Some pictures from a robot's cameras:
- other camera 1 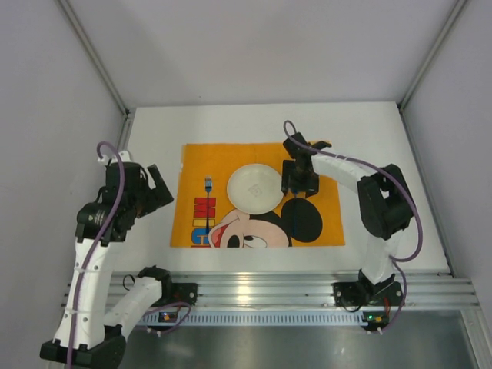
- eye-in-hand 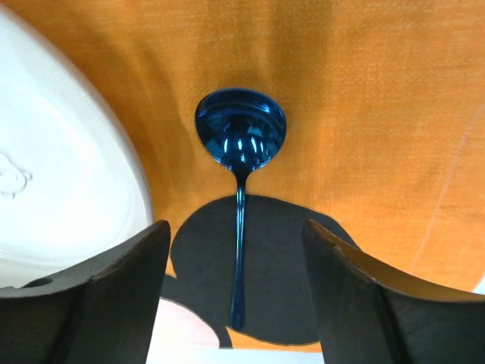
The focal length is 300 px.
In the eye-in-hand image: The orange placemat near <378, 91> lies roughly 8.8 centimetres from the fingertips.
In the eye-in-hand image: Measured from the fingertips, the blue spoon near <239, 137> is 4.6 centimetres away.
